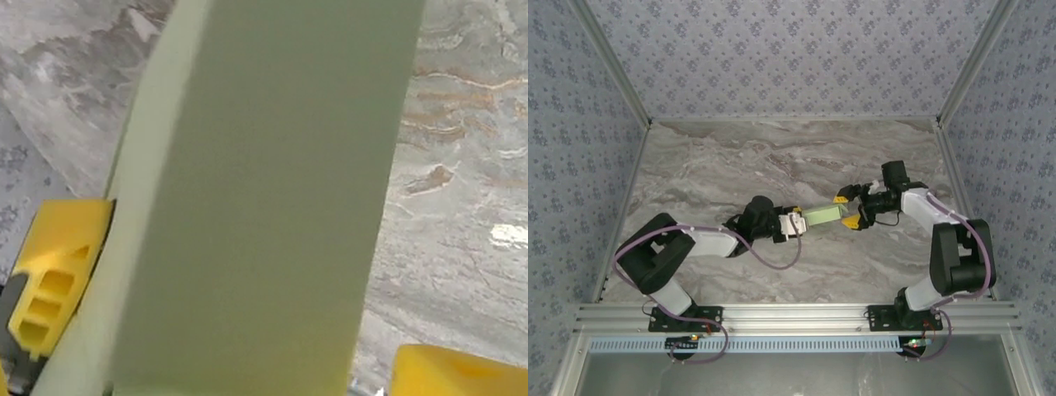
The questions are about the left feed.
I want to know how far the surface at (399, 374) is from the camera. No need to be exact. 0.10 m
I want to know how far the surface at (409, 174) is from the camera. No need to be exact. 0.19 m
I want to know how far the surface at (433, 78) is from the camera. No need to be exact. 0.16 m
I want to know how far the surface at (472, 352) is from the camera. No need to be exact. 0.25 m
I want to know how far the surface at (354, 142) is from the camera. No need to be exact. 0.09 m
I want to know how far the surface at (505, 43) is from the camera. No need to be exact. 0.13 m
